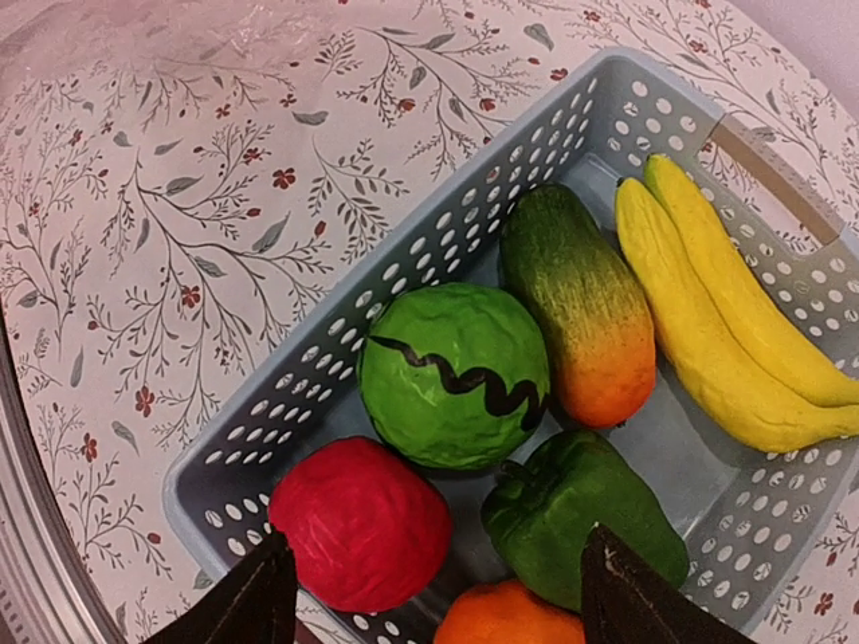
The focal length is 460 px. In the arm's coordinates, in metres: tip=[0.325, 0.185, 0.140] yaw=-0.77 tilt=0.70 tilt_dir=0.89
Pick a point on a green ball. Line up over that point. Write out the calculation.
Green ball: pixel (466, 419)
Where the gripper would land: (453, 499)
Error right in the image ~ 0.007 m
Error up in the image ~ 0.032 m
Image right, in the arm's axes = (cos(yaw), sin(yaw)) = (cos(-0.77), sin(-0.77)) = (0.718, -0.696)
Image up, in the arm's axes = (-sin(yaw), cos(yaw)) = (0.696, 0.718)
Move = error right * image right + error up * image up = 0.007 * (0.718, -0.696) + 0.032 * (0.696, 0.718) = (0.027, 0.018) m
New position = tip + move = (0.325, 0.185) + (0.027, 0.018) = (0.352, 0.203) m
Distance to move = sqrt(0.027**2 + 0.018**2) = 0.032 m
Lined up before the move (within 0.02 m)? 0.032 >= 0.02, so no
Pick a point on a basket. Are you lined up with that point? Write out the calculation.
Basket: pixel (746, 509)
Where the gripper would land: (453, 499)
Error right in the image ~ 0.142 m
Error up in the image ~ -0.021 m
Image right, in the arm's axes = (cos(yaw), sin(yaw)) = (cos(-0.77), sin(-0.77)) = (0.718, -0.696)
Image up, in the arm's axes = (-sin(yaw), cos(yaw)) = (0.696, 0.718)
Move = error right * image right + error up * image up = 0.142 * (0.718, -0.696) + (-0.021) * (0.696, 0.718) = (0.087, -0.114) m
New position = tip + move = (0.325, 0.185) + (0.087, -0.114) = (0.412, 0.071) m
Distance to move = sqrt(0.087**2 + (-0.114)**2) = 0.143 m
Lined up (within 0.02 m)? 0.143 >= 0.02, so no
